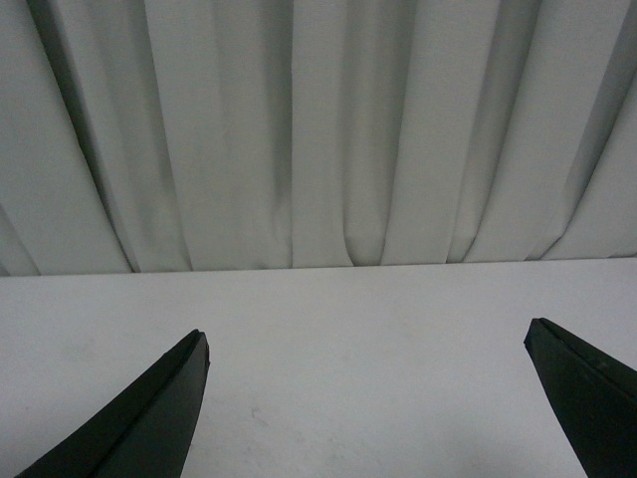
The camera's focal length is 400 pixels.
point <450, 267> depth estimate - 23 in
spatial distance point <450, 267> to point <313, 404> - 12 in
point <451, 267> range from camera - 23 in
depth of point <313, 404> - 15 in
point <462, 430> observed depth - 14 in
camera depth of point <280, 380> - 16 in
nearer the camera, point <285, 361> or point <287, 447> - point <287, 447>
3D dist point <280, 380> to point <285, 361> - 1 in
